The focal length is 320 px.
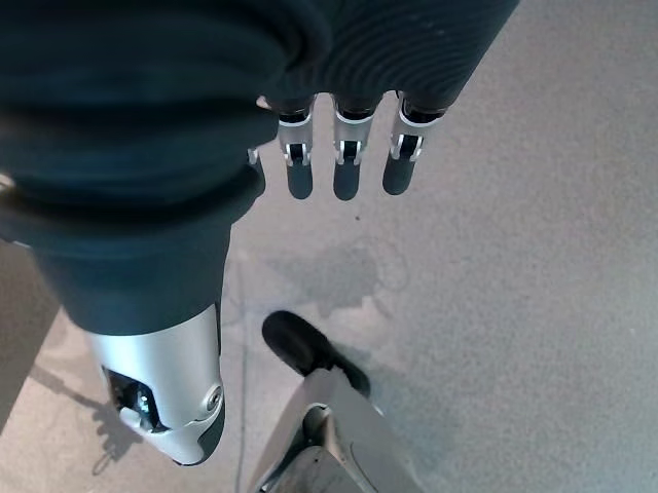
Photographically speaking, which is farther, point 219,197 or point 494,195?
point 494,195

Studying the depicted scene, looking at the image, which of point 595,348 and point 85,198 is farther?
point 595,348

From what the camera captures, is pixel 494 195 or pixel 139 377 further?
pixel 494 195

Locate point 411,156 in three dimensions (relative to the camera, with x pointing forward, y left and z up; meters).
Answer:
(0.254, -0.077, 0.082)

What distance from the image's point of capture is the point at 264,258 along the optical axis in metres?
0.558

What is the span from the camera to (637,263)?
19.45 inches

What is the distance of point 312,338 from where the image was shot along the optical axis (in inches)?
20.07

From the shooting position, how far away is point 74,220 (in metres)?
0.068

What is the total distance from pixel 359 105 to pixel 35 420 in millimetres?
711

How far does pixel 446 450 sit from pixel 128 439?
50.3 cm

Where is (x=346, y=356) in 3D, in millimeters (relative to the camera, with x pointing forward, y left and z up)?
(523, -55, -154)

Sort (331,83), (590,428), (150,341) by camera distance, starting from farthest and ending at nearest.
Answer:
(590,428) → (150,341) → (331,83)

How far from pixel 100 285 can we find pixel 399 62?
3.82 inches

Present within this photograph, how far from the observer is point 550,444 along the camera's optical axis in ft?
1.558

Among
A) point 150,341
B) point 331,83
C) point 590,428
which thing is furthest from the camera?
point 590,428

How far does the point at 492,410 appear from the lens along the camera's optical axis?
489mm

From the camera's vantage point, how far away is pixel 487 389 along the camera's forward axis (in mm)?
494

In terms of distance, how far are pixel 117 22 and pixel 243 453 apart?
0.583 meters

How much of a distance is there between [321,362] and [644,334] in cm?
48.4

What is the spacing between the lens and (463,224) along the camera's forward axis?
1.740ft

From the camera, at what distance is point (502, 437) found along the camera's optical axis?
483mm

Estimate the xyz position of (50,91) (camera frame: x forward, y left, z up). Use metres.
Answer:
(0.066, 0.053, 0.034)

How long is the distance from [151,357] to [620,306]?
0.635 m
